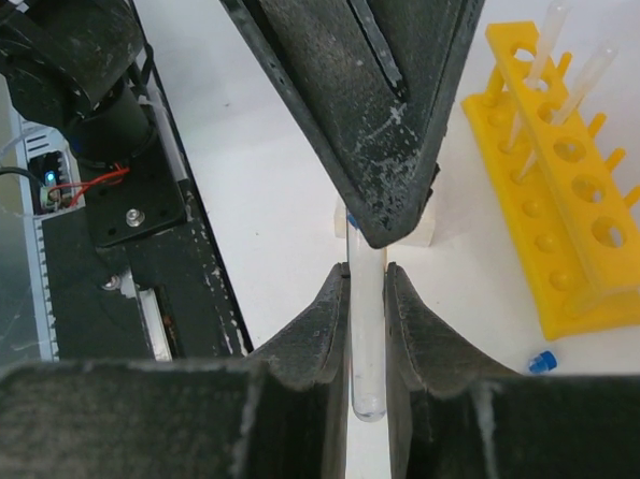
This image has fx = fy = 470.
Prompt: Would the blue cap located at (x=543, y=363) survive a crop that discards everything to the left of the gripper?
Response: yes

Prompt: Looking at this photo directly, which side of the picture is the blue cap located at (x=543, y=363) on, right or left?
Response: right

